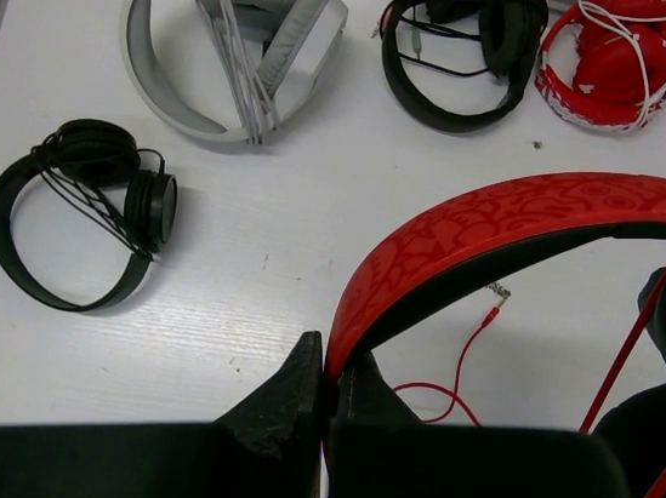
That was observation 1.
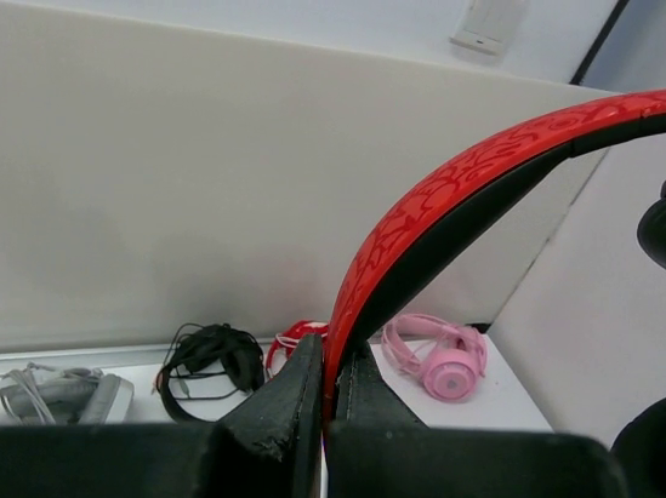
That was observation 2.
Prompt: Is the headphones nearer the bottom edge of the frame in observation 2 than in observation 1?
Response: yes

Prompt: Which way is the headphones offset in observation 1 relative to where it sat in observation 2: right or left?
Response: left

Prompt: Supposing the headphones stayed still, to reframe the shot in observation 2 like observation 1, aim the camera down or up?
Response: down

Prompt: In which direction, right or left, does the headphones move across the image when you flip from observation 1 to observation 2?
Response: right

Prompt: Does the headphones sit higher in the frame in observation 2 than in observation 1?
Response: no

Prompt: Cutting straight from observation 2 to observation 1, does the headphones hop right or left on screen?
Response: left

